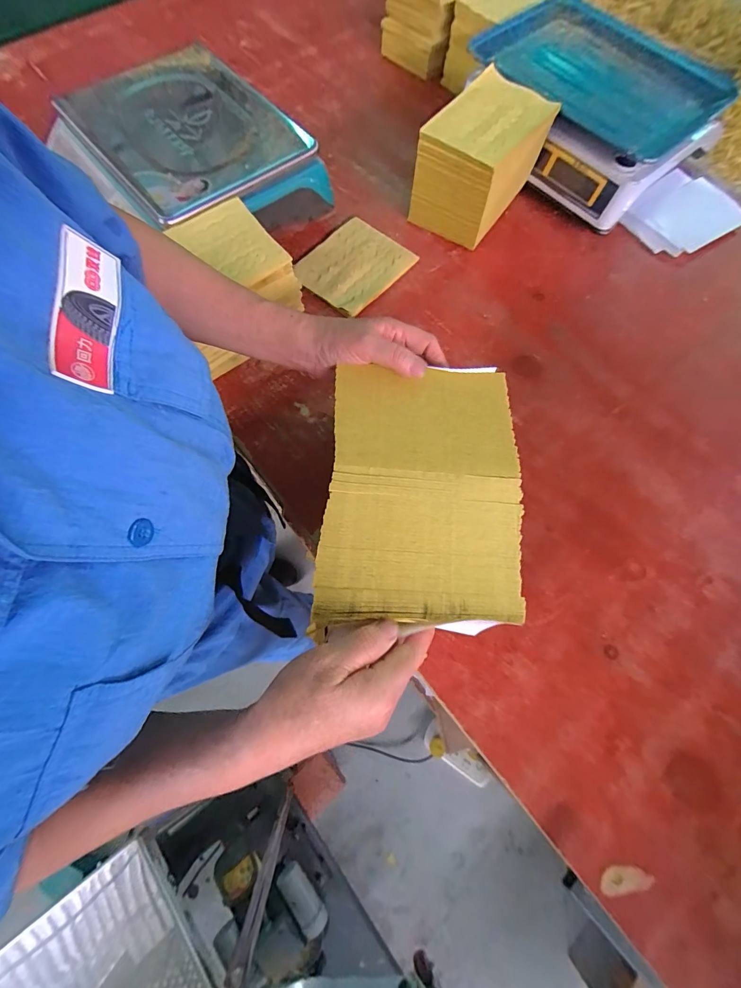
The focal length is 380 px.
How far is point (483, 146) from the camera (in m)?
0.487
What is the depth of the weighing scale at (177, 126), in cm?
52.7
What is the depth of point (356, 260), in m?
0.543
